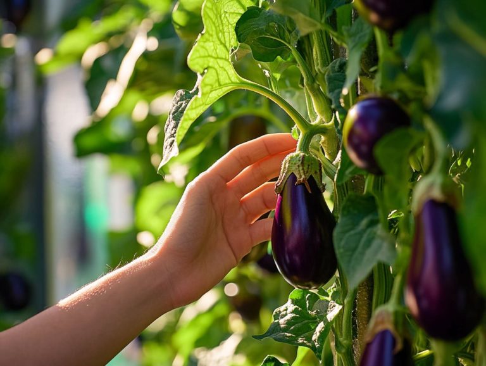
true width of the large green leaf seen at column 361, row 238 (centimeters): 4.9
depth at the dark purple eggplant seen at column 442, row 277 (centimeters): 83.7
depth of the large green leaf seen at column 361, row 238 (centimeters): 93.8
